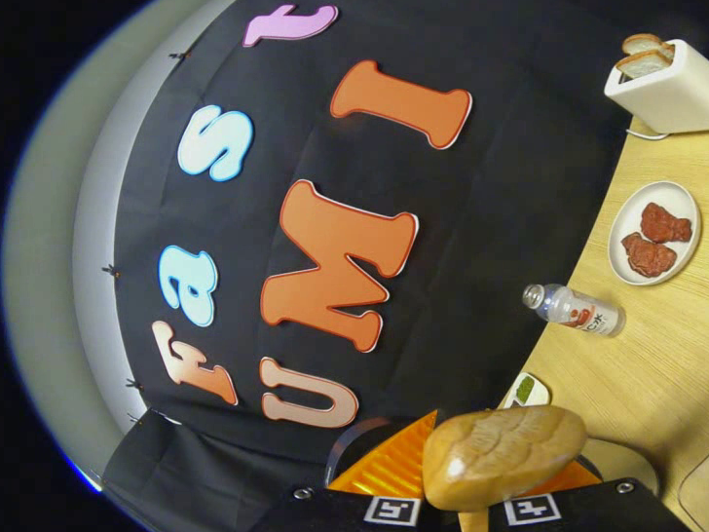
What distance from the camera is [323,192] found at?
2.091ft

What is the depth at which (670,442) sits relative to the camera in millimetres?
173

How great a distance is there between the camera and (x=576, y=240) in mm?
569

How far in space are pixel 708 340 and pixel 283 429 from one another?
1.14 metres

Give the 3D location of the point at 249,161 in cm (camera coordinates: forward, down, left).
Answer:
(65.1, -26.3, 25.8)

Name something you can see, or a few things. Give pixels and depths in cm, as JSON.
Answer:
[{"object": "small bottle", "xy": [575, 309], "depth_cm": 36.2}]

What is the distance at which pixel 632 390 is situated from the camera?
296 millimetres

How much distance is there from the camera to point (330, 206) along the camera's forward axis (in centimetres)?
64.0

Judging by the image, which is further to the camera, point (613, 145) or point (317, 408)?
point (317, 408)

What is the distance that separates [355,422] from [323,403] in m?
0.12

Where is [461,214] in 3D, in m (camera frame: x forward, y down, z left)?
(0.606, -0.123, -0.217)

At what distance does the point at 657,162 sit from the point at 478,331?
598 millimetres

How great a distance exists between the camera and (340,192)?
0.63 meters

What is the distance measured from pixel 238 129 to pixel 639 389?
983 mm

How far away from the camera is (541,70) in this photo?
46.8cm

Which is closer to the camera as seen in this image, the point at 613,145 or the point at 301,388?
the point at 613,145

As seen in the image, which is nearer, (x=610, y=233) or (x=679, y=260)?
(x=679, y=260)

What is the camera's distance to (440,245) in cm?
63.0
